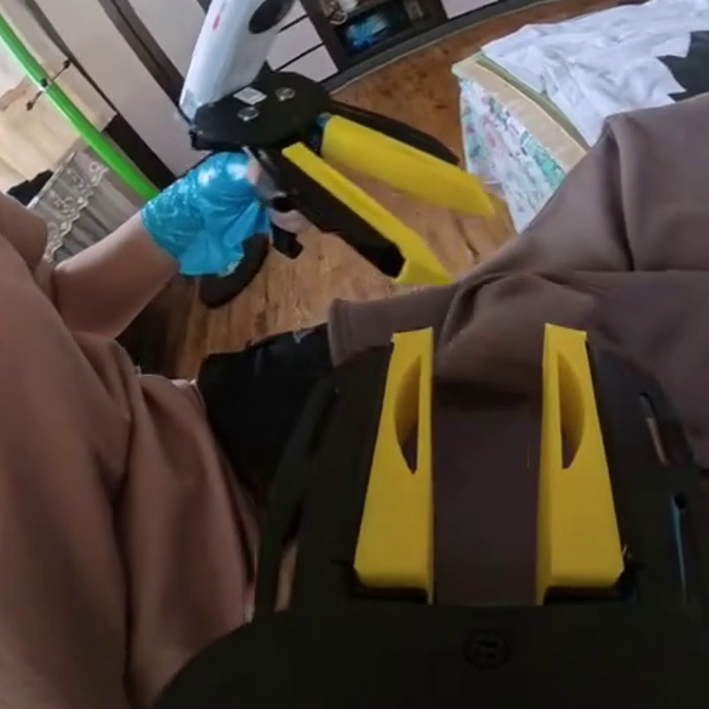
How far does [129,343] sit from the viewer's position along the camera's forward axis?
7.554 ft

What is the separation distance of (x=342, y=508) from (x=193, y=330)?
2.01m

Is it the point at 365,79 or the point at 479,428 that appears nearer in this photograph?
the point at 479,428

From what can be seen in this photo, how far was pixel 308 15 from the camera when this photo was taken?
2216 mm

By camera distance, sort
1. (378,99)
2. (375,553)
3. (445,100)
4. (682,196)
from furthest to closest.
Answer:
1. (378,99)
2. (445,100)
3. (682,196)
4. (375,553)

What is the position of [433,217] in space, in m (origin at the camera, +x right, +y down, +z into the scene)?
(0.264, -0.485, 1.351)

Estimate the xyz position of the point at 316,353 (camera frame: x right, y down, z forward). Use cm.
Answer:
(-3.1, -0.1, 33.6)

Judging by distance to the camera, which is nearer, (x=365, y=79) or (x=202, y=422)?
(x=202, y=422)

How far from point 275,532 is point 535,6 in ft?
11.18

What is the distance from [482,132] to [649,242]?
564mm

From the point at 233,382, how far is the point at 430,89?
2210mm

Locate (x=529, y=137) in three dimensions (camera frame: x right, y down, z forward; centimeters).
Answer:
(22.4, -30.4, 46.5)

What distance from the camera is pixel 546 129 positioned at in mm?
438

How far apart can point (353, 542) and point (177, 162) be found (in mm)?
3569

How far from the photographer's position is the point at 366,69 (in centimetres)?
251.1

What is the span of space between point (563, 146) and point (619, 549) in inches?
19.92

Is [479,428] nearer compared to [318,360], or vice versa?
[479,428]

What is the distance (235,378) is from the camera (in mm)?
351

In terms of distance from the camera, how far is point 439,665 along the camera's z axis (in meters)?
0.04

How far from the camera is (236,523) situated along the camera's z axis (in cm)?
26.2

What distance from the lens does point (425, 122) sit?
1.73m

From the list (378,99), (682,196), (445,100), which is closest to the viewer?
(682,196)

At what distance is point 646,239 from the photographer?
0.27 meters
